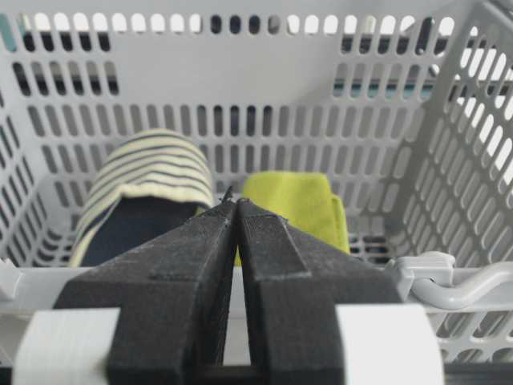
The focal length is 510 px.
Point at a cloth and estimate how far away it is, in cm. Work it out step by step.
Location: (300, 204)
Edge pixels: (256, 173), (345, 219)
Apparent span = √((345 − 256)² + (219 − 173)²) = 100 px
Physical span ≈ 9.2 cm
Depth = focal length × physical span ÷ apparent span = 510 × 9.2 ÷ 100 = 46.9 cm
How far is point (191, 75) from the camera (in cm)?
44.5
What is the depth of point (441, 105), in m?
0.449
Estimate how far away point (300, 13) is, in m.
0.402
